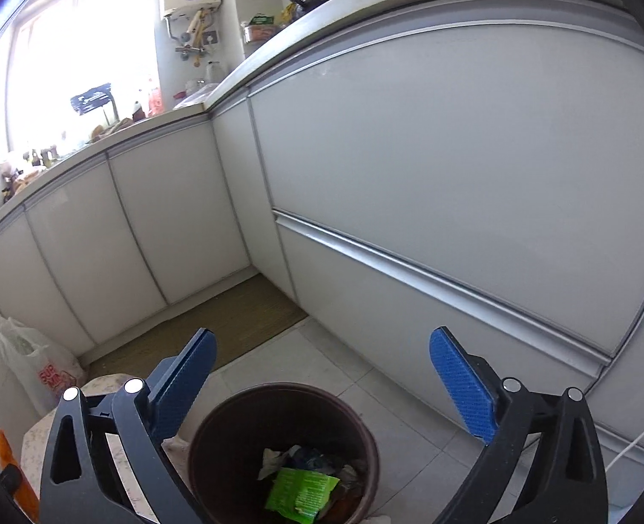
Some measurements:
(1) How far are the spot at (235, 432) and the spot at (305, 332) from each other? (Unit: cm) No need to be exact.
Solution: 51
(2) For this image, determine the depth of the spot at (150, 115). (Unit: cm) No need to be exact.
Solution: 105
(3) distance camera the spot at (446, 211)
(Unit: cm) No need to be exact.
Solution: 27
